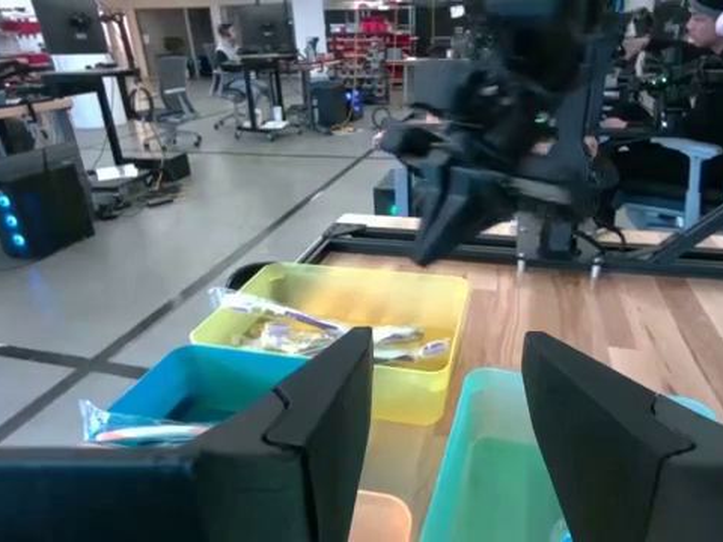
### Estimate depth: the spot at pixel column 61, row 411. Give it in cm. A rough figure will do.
The spot at pixel column 61, row 411 sits about 183cm away.

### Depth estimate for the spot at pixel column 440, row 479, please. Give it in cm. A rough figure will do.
Close to 32cm.

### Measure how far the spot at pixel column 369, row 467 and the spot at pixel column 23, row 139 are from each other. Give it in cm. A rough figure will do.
Looks like 390cm.

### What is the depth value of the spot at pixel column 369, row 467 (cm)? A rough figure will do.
41cm or so.

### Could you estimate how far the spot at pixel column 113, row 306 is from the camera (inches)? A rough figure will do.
Somewhere near 100in.

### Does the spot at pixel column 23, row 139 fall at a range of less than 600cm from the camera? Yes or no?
Yes

